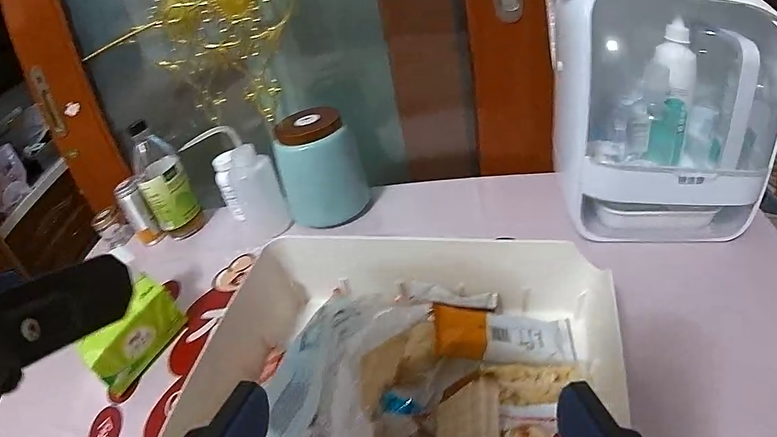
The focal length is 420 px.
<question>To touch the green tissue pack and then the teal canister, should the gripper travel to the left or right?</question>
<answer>Right</answer>
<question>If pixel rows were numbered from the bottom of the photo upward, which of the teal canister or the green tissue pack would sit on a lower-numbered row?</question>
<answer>The green tissue pack</answer>
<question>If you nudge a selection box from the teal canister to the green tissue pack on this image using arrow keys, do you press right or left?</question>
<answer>Left</answer>
